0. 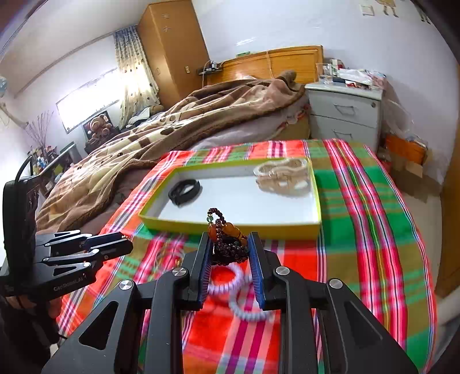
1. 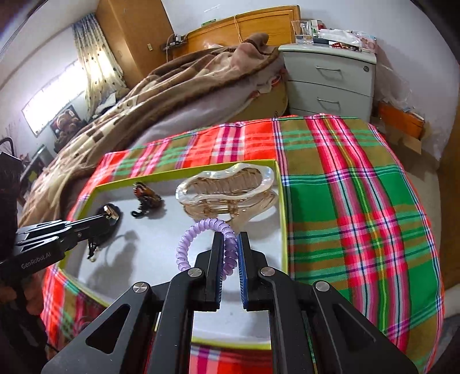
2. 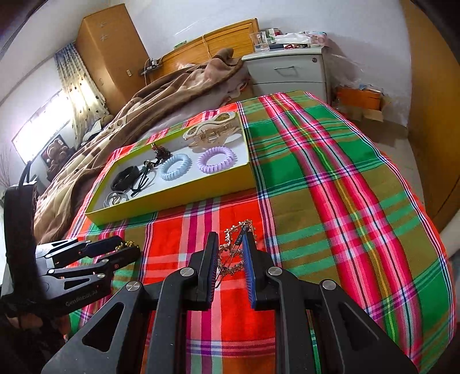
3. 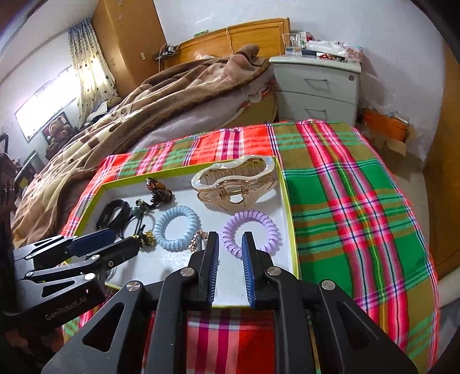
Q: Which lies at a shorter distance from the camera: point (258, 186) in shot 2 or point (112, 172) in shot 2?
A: point (258, 186) in shot 2
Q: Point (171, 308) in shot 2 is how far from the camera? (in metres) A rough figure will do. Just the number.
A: 0.05
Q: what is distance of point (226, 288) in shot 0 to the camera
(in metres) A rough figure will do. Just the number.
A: 0.16
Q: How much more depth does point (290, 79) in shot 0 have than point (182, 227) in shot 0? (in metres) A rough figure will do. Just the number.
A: 0.58
